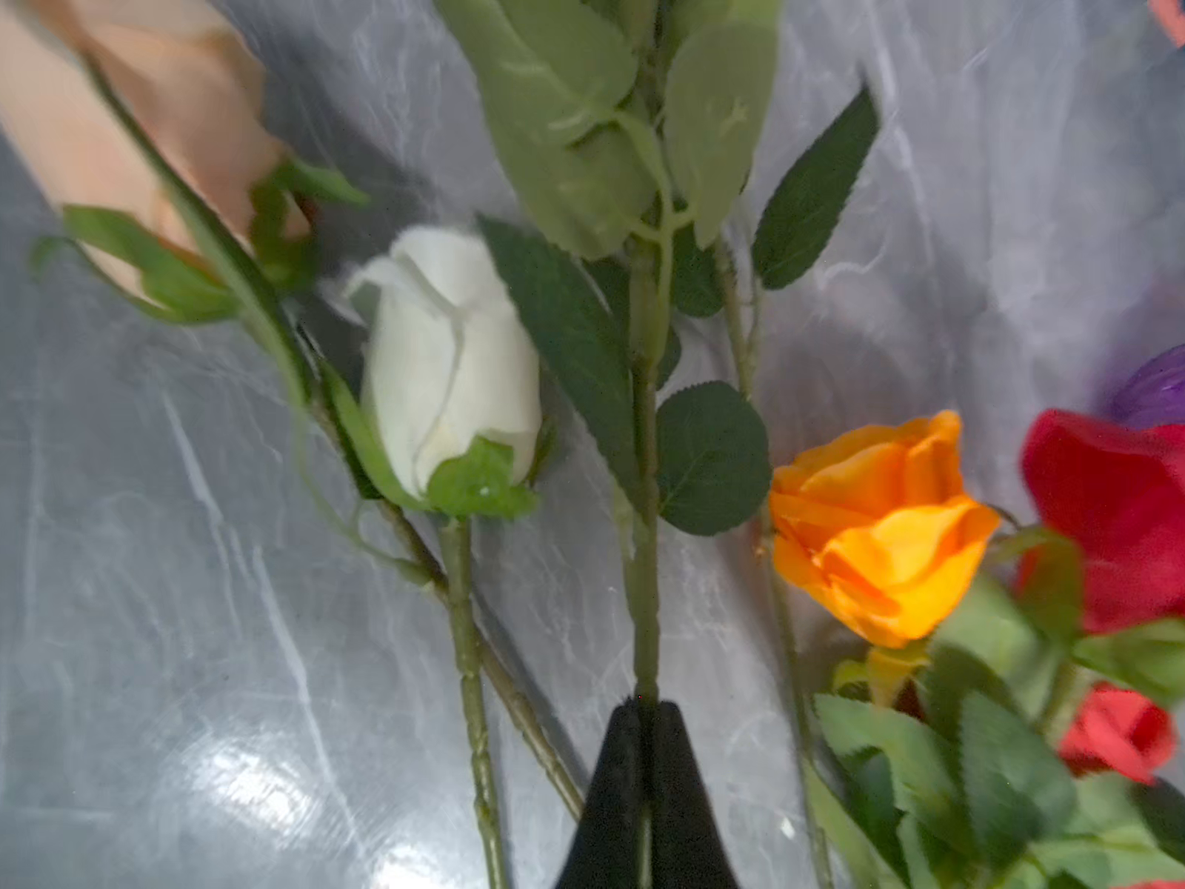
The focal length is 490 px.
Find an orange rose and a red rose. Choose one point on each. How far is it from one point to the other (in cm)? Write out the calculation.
Orange rose: pixel (883, 532), depth ≈ 11.9 cm
Red rose: pixel (1180, 504), depth ≈ 9.8 cm
Gap across the image ≈ 5.0 cm
Depth gap = 11.9 − 9.8 = 2.1 cm
Distance = √(gap across the image² + depth gap²) = √(5.0² + 2.1²) = 5.4 cm
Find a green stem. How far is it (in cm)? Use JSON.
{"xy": [454, 535], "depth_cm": 12.8}
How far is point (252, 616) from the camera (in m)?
0.121
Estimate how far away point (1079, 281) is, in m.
0.221
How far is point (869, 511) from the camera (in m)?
0.122
